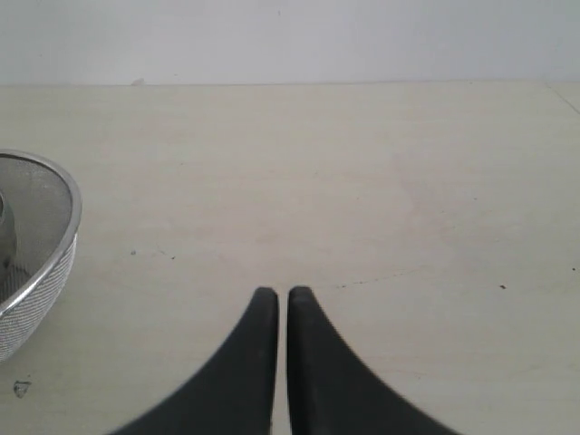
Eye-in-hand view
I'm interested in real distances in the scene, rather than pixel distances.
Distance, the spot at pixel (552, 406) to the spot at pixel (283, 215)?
0.239 metres
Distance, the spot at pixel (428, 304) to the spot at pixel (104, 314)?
0.229 metres
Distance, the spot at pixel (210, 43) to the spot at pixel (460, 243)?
0.437 metres
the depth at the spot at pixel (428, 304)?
0.319 metres
